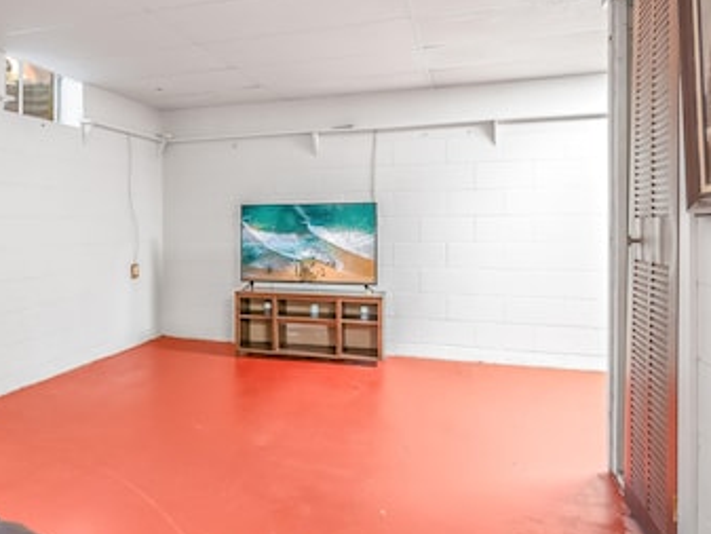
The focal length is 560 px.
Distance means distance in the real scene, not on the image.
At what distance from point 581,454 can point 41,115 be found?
13.9 ft

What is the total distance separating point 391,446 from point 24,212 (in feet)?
9.78

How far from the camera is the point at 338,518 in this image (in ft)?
7.79

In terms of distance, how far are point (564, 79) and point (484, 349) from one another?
7.64 feet

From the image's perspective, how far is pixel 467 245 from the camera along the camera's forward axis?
17.0 ft

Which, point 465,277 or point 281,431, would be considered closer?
point 281,431

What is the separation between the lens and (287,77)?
445 centimetres

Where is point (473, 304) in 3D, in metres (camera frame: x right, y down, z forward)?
(0.95, 0.31, 5.18)

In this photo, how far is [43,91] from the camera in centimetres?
393

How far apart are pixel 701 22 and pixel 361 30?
6.87ft

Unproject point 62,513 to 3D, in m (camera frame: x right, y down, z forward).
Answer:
(-1.21, 1.02, 2.15)

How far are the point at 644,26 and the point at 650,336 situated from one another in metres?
1.23

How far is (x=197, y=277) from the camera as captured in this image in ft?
18.3

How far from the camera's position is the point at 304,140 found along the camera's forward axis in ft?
17.5

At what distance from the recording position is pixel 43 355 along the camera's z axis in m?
3.90

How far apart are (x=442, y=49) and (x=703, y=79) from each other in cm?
243

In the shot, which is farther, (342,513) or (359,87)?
(359,87)

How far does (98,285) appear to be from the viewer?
15.0ft

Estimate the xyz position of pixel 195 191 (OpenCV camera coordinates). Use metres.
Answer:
(-1.69, -0.79, 5.53)

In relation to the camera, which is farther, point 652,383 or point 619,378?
point 619,378

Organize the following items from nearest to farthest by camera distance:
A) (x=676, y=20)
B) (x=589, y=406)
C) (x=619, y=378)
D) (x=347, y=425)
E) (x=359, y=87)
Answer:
(x=676, y=20)
(x=619, y=378)
(x=347, y=425)
(x=589, y=406)
(x=359, y=87)

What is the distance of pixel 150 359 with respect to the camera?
468 centimetres

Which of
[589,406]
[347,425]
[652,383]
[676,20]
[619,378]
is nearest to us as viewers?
[676,20]
